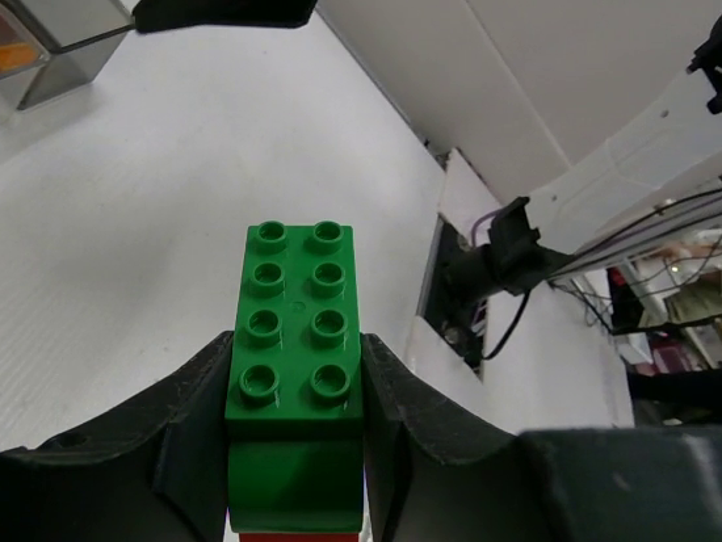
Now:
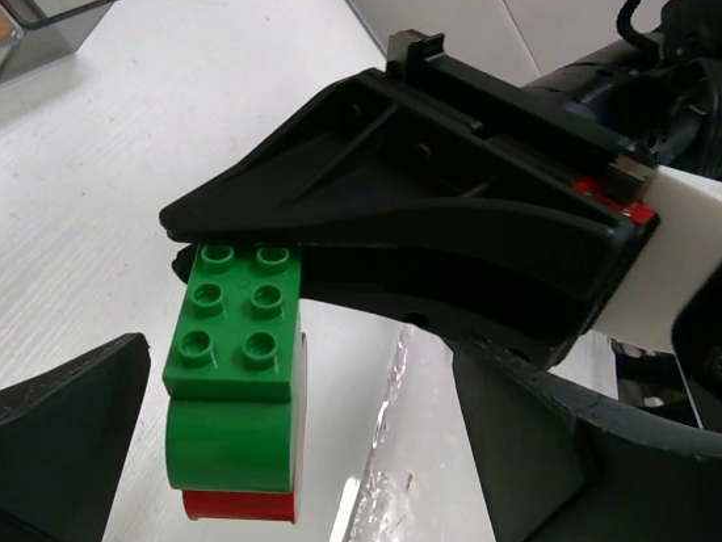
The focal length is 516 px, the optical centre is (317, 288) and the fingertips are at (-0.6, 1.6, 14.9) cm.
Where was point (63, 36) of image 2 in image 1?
[81, 67]
